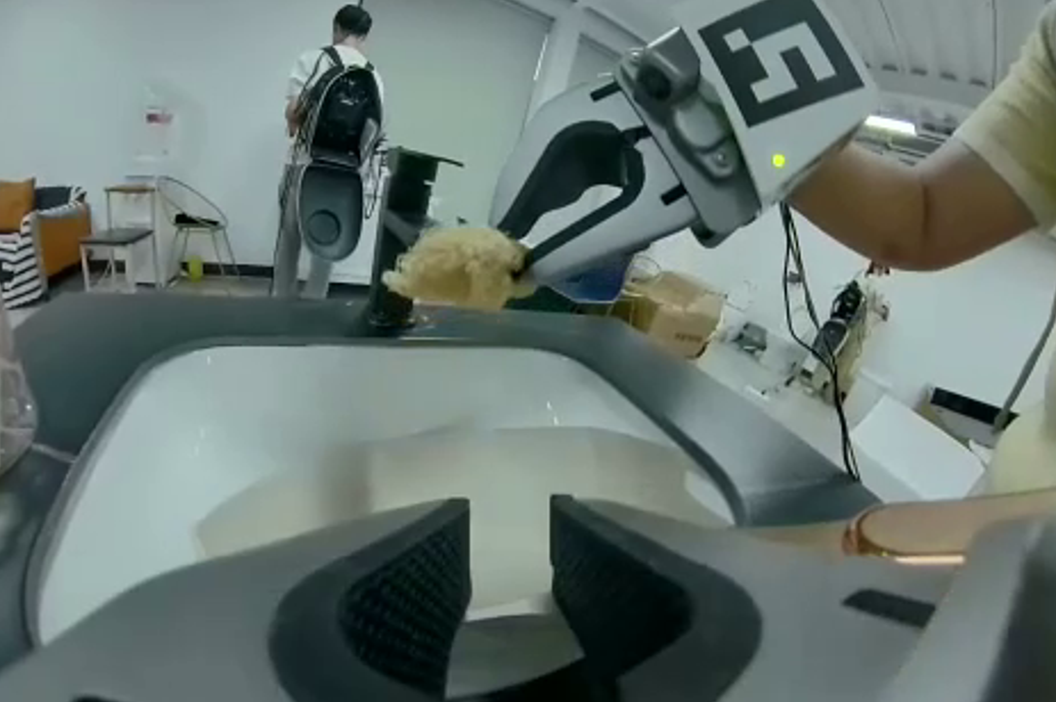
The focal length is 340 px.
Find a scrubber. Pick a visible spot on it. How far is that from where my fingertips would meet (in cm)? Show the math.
Where the fingertips would meet: pixel (528, 491), depth ≈ 11.0 cm
Scrubber: pixel (450, 260), depth ≈ 14.9 cm
Forward = object depth − fingertip depth = 14.9 − 11.0 = 3.9 cm
Right of the fingertips ≈ -3.2 cm
Down from the fingertips ≈ -8.5 cm
Straight-line distance = √(forward² + right² + down²) = √(3.9² + (-3.2)² + (-8.5)²) = 9.9 cm
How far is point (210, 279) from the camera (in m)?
2.036
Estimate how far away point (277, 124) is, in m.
1.915
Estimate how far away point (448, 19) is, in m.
2.129
